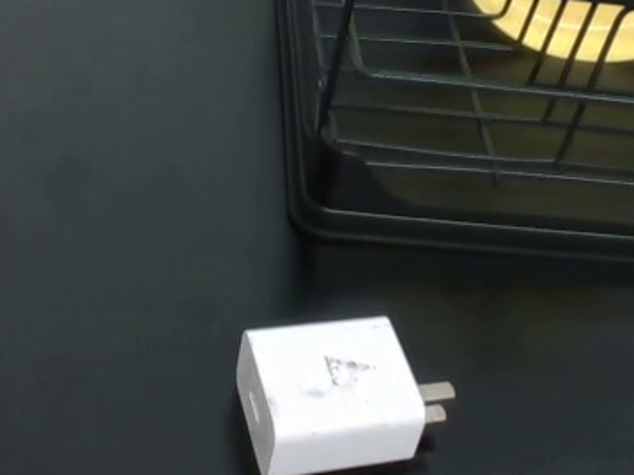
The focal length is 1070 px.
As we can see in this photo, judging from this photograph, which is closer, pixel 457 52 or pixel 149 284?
pixel 149 284

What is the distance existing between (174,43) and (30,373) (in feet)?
0.813

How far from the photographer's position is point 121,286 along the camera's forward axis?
43.3 centimetres

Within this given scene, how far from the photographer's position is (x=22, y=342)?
403mm

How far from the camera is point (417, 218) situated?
1.546ft

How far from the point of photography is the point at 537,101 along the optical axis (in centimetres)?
55.1

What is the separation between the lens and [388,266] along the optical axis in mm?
466

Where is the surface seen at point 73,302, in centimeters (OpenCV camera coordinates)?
(-9.5, 2.5, 42.3)

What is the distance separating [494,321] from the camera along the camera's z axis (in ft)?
1.468

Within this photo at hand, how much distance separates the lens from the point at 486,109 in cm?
53.9

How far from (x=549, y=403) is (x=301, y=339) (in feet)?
0.335

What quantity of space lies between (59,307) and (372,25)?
10.19 inches

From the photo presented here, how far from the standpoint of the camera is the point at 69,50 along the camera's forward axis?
56.4cm

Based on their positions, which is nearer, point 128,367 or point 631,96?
point 128,367

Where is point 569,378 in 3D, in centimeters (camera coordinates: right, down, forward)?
(10.0, 5.6, 42.1)

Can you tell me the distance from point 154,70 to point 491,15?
0.186 m

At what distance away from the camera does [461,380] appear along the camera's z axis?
16.46 inches

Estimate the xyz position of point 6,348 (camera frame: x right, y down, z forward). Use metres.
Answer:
(-0.114, 0.041, 0.401)

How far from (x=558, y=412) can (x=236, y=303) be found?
134 millimetres

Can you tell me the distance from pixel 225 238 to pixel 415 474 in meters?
0.139
